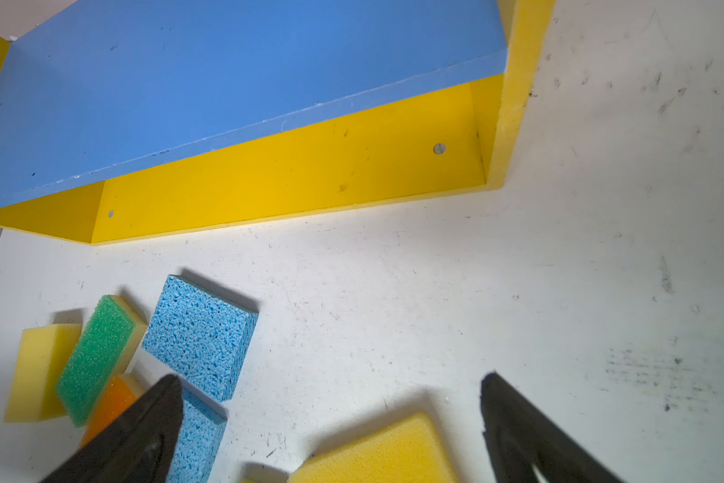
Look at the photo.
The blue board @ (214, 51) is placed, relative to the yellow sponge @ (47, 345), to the right in this shot.
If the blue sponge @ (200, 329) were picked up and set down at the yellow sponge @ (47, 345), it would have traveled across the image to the left.
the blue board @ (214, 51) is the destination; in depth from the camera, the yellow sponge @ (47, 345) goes closer
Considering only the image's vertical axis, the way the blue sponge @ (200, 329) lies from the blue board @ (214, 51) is down.
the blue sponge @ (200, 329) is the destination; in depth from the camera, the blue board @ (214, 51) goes farther
